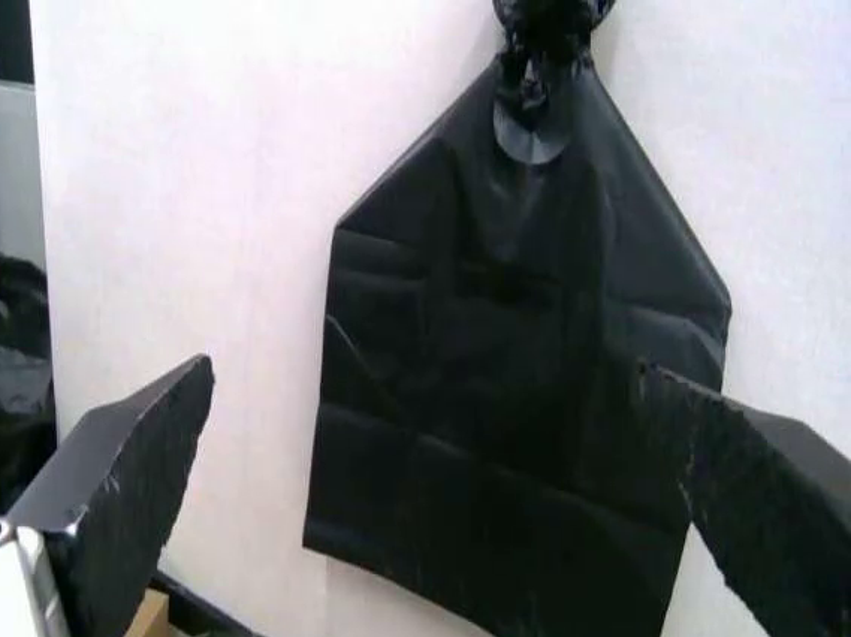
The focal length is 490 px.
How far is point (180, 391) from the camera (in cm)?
10.3
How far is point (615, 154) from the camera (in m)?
0.338
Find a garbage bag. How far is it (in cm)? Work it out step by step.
Position in the image: (524, 260)
Opposite edges: (326, 306), (722, 359)
Size in pixels = sqrt((722 - 326)**2 + (359 - 306)**2) = 400 px
Actual size ~ 30.6 cm
Distance = focal length * actual size / size in pixels = 490 * 30.6 / 400 = 37.5 cm
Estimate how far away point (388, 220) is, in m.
0.416
